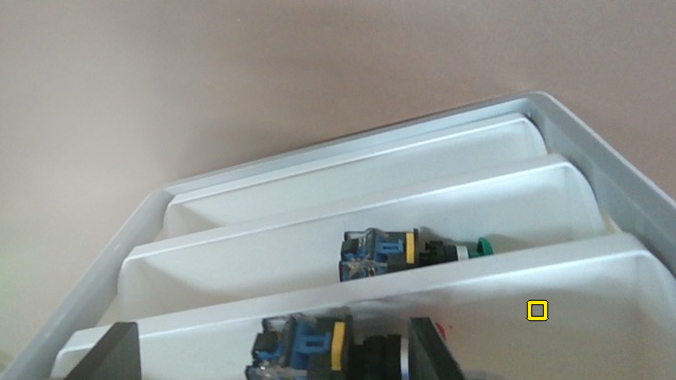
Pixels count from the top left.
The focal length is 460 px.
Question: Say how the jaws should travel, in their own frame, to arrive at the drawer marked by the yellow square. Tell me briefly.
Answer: 3.9 inches right, 0.1 inches up and 0.3 inches forward, gripper frame.

